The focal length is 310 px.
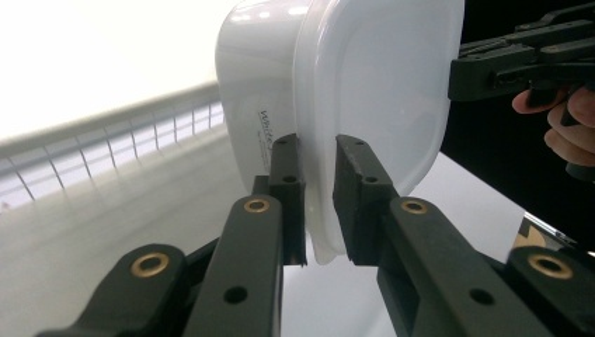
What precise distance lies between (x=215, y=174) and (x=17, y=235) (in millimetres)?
185

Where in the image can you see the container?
(365, 90)

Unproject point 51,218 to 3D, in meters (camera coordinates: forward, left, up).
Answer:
(0.282, 0.230, -0.046)

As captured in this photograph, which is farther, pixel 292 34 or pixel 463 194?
pixel 463 194

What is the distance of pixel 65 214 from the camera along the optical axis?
0.944 feet

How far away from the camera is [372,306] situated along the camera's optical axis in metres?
0.314

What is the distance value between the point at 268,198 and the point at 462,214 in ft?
1.483

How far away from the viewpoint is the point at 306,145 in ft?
0.400

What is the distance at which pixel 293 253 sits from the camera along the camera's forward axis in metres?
0.088

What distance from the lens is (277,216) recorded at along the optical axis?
0.072 metres

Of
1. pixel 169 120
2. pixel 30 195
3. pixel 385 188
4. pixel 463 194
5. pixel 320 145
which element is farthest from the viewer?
pixel 463 194

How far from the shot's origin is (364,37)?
0.130 m

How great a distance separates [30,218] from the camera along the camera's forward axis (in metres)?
0.278

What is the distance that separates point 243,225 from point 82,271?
0.263 m

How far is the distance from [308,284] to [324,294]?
0.020 metres

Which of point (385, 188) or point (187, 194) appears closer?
point (385, 188)

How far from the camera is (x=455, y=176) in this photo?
0.514m

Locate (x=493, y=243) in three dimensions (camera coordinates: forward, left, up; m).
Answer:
(0.422, -0.273, -0.104)
